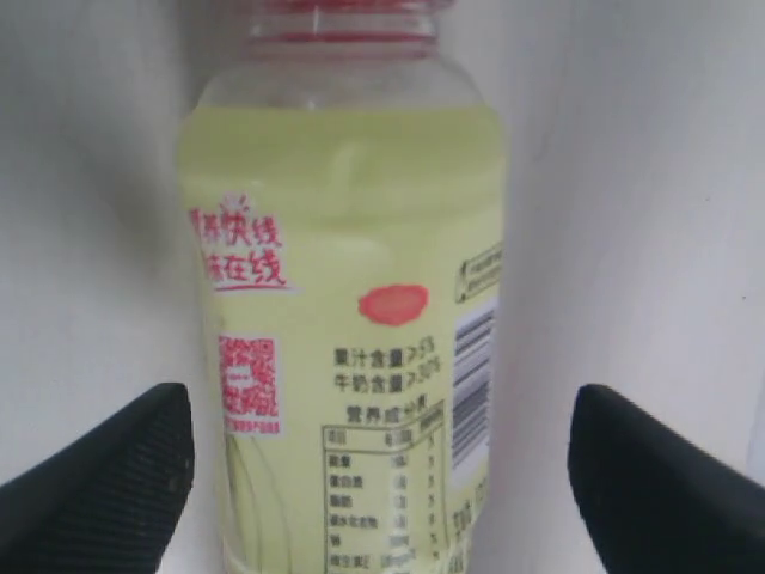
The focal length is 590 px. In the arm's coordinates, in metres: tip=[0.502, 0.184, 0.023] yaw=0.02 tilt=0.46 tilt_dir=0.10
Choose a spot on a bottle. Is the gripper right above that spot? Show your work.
Bottle: at (347, 334)
Where the gripper would land: (377, 421)
Offset right in the picture ≈ -0.012 m
Offset up in the picture ≈ 0.026 m
Picture right, in the arm's axes = (cos(yaw), sin(yaw)) = (cos(0.02), sin(0.02)) = (1.000, 0.020)
Picture up, in the arm's axes = (-sin(yaw), cos(yaw)) = (-0.020, 1.000)
Move = offset right × picture right + offset up × picture up = -0.012 × (1.000, 0.020) + 0.026 × (-0.020, 1.000) = (-0.013, 0.026) m
Goal = tip + move = (0.502, 0.184) + (-0.013, 0.026) = (0.489, 0.210) m
Length of the move = √((-0.013)² + 0.026²) = 0.029 m
Lined up (within 0.02 m)? 0.029 ≥ 0.02, so no
